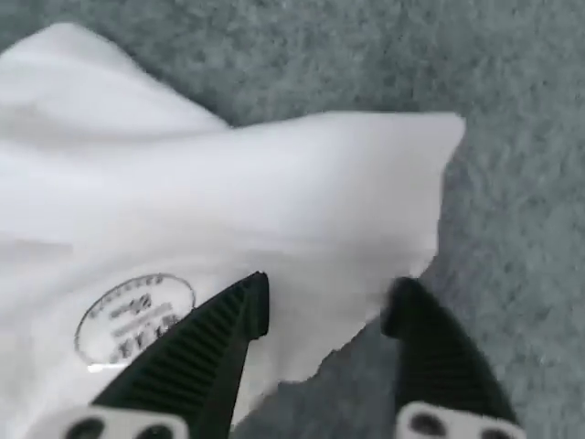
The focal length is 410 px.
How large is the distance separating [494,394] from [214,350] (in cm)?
6.0

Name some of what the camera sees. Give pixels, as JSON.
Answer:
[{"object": "shirt", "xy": [275, 182]}, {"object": "round label", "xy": [135, 315]}]

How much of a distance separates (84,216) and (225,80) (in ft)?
0.23

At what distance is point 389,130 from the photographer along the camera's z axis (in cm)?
15.9

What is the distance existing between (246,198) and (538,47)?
157mm

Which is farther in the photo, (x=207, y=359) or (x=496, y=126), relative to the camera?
(x=496, y=126)

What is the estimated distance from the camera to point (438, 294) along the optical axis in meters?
0.17

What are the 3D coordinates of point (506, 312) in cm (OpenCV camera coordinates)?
(9.8, 4.3, 18.7)

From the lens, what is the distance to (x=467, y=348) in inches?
3.75

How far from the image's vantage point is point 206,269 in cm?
13.8

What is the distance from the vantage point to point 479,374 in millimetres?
86

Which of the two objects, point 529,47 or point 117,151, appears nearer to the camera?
point 117,151

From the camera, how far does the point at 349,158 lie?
0.15 meters

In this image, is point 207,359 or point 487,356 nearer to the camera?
point 207,359

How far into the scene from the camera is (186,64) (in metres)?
0.16

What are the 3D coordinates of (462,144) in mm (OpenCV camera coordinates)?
(74, -30, 178)

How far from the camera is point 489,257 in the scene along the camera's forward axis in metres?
0.18
